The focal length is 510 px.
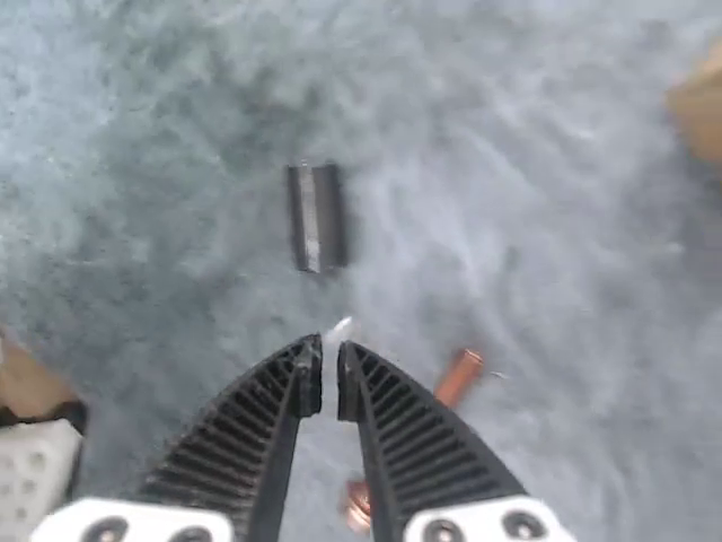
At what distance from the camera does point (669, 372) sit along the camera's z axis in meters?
0.180

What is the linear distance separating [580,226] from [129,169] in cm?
15.5

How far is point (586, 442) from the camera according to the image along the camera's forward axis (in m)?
0.183

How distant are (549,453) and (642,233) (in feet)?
0.276

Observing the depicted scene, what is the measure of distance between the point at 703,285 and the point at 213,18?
189 millimetres

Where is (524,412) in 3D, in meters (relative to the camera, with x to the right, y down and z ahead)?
(0.055, 0.050, 0.182)

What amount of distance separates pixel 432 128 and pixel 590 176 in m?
0.056

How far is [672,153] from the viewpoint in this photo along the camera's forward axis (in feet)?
0.565

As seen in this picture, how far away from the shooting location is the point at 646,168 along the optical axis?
0.568 ft

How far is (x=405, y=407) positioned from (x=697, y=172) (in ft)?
0.449

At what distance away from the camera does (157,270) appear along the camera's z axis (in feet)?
0.577

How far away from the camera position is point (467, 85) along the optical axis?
0.174m

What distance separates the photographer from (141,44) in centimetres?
16.8

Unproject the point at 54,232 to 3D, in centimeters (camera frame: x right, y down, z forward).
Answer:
(-10.8, -1.4, 17.5)

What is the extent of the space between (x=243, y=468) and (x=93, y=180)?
129mm

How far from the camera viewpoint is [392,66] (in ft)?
0.569

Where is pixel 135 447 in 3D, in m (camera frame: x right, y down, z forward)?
(-0.085, 0.063, 0.184)

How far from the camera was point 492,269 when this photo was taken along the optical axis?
0.177 m
